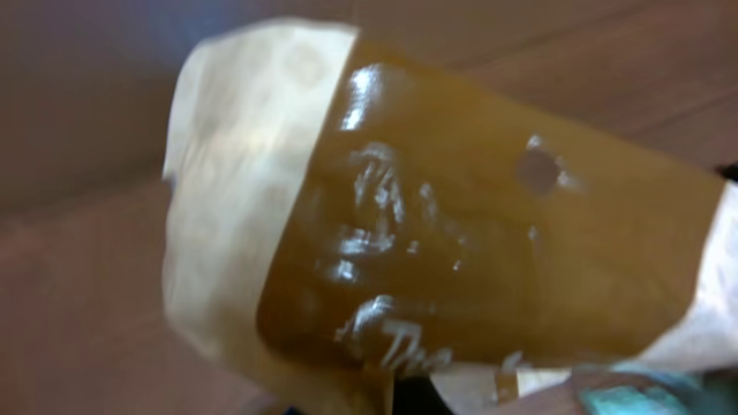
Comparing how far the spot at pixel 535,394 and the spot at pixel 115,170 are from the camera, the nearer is the spot at pixel 535,394.
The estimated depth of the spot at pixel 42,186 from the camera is 39.0 cm.
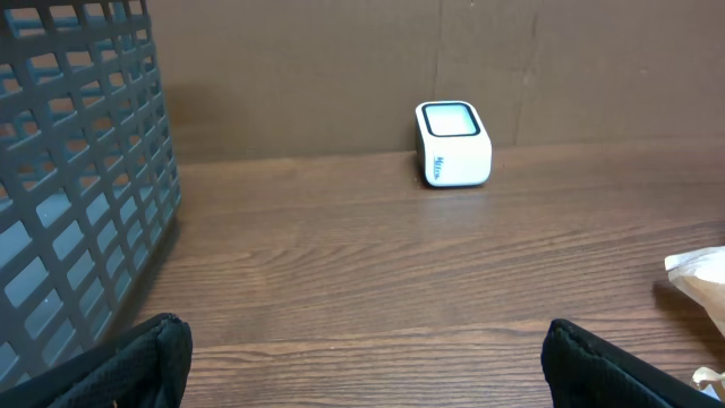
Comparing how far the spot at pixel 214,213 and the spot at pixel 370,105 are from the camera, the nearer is the spot at pixel 214,213.
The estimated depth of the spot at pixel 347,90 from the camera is 57.6 cm.
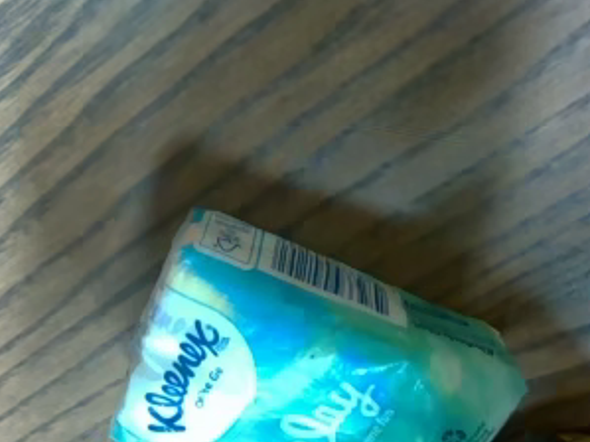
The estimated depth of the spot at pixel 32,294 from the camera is 15.5 cm.
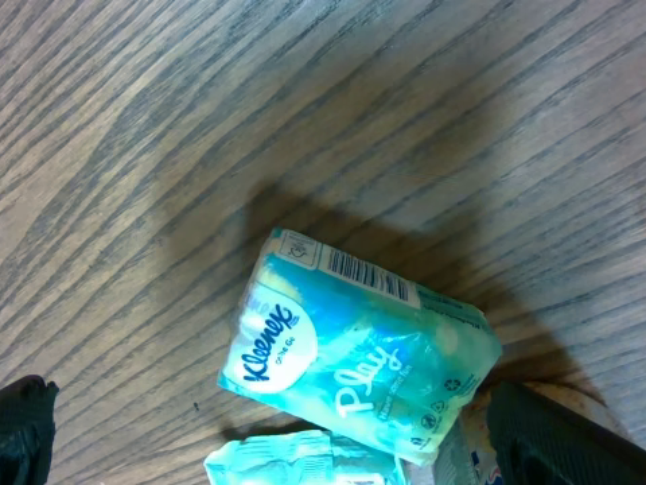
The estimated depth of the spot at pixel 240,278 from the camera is 15.4 cm.
